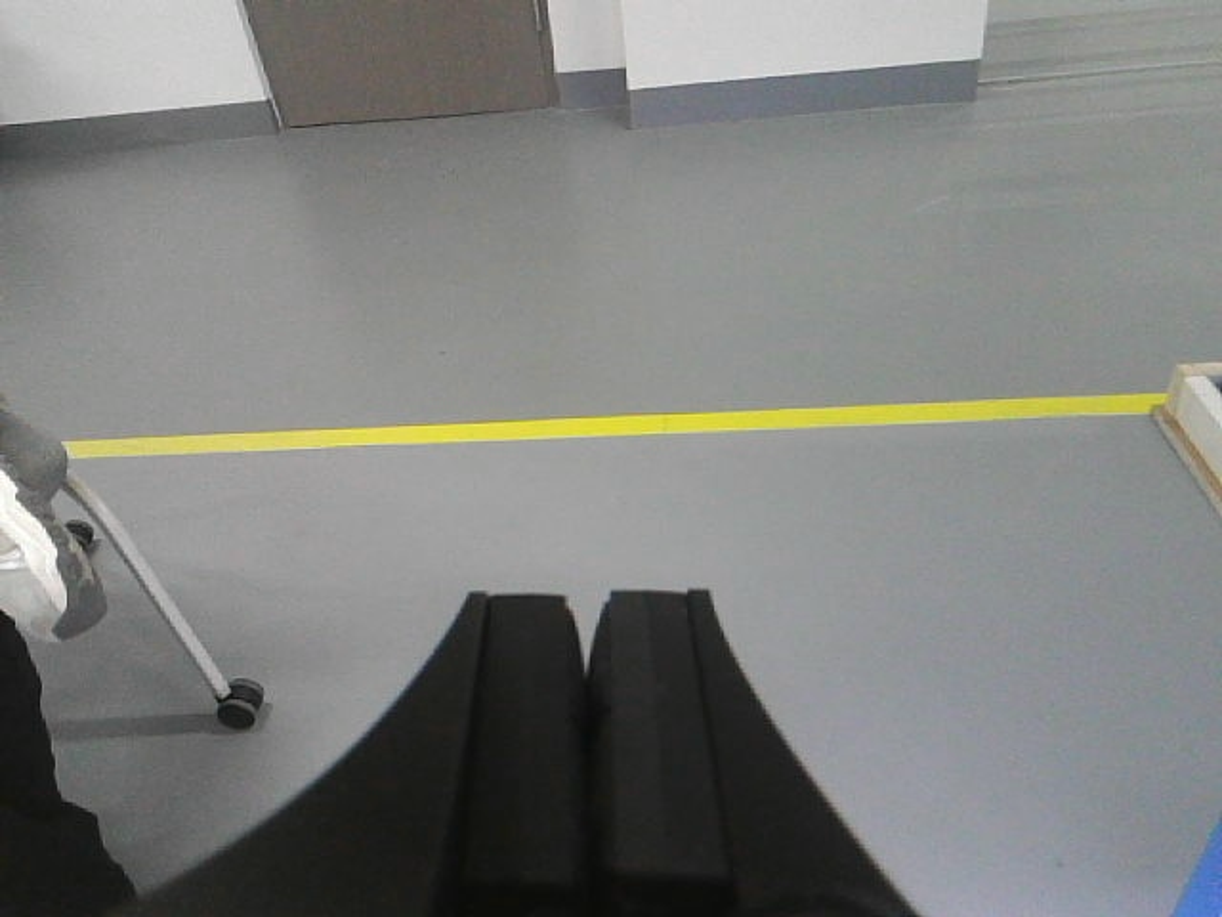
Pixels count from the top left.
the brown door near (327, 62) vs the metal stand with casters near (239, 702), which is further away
brown door

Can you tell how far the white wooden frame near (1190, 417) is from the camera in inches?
55.6

